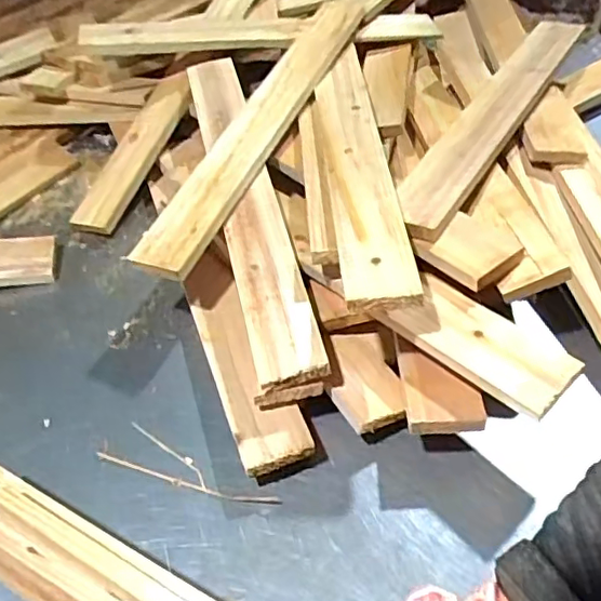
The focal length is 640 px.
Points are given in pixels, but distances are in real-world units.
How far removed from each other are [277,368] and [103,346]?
0.225 metres

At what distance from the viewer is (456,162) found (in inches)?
24.54

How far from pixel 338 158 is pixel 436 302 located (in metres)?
0.184

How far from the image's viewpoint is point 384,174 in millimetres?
608

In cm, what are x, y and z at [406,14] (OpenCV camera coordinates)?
(14.8, -39.8, 89.4)

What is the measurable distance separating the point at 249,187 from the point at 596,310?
350mm

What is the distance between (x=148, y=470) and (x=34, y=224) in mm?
390

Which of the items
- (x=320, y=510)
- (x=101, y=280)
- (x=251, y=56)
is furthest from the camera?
(x=251, y=56)

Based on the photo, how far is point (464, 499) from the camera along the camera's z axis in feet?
1.688

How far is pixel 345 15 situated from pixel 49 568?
0.695 metres

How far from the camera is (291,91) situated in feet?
2.387

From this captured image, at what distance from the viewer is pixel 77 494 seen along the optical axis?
0.539 meters

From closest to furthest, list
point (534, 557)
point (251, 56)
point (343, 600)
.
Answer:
1. point (534, 557)
2. point (343, 600)
3. point (251, 56)

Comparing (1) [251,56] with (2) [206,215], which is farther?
(1) [251,56]

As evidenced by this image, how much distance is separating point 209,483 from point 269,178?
1.042 ft

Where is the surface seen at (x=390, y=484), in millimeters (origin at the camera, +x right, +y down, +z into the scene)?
(74, 151, 525)

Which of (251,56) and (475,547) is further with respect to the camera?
(251,56)

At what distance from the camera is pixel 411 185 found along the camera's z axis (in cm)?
59.7

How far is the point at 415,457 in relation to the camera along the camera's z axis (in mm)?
540

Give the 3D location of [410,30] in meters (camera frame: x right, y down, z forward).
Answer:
(0.150, -0.368, 0.875)

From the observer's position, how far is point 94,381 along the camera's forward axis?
0.620 meters

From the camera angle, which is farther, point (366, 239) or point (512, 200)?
point (512, 200)

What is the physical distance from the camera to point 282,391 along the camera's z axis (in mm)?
527
